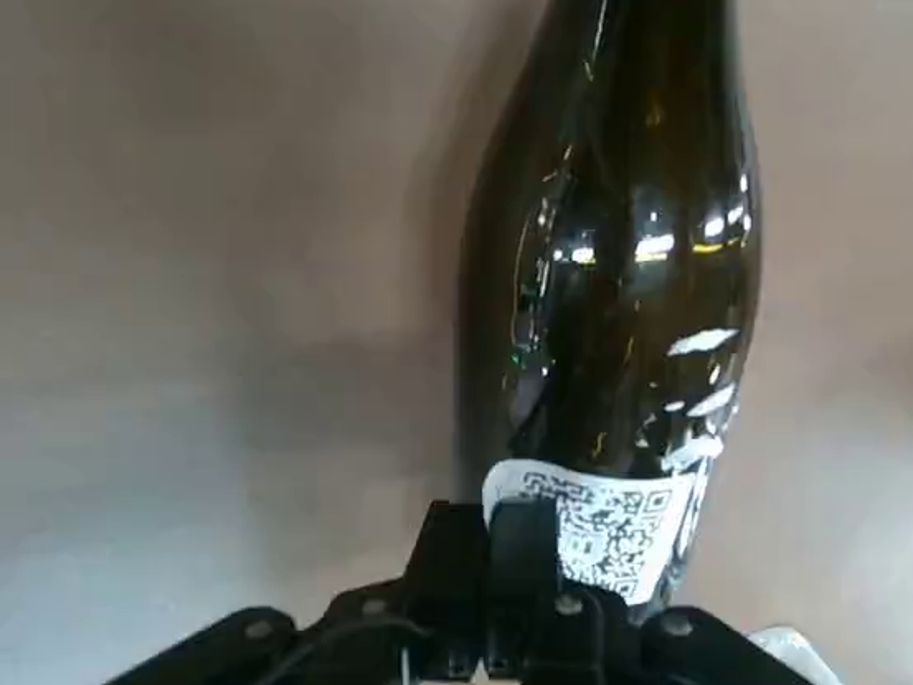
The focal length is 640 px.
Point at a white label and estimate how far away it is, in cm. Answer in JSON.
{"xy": [618, 524], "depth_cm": 16.7}
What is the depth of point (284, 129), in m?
0.167
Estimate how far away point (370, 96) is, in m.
0.172
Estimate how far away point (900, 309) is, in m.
0.320
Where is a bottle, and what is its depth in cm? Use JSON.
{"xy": [611, 281], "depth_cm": 14.6}
